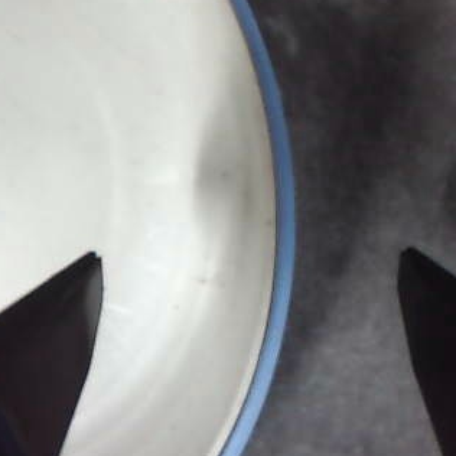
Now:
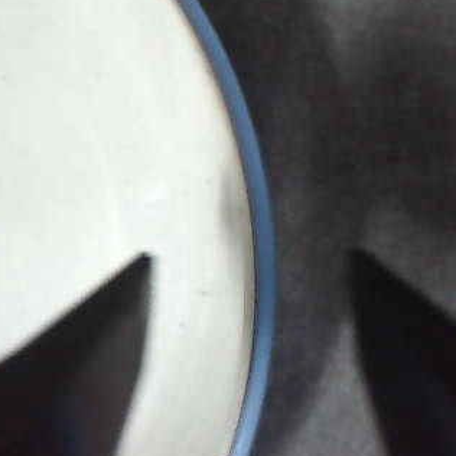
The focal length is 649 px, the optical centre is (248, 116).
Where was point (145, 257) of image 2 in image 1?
on the gripper
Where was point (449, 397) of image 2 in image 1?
on the gripper
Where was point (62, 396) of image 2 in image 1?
on the gripper
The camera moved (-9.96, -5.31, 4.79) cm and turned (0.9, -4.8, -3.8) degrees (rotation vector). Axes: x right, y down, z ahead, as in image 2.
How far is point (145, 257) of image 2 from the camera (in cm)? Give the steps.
Match in image 1: it moves with the camera, so can't triangulate
Depth: about 11.9 cm
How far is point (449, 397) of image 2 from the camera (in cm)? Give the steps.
Match in image 1: it moves with the camera, so can't triangulate
Depth: about 7.6 cm
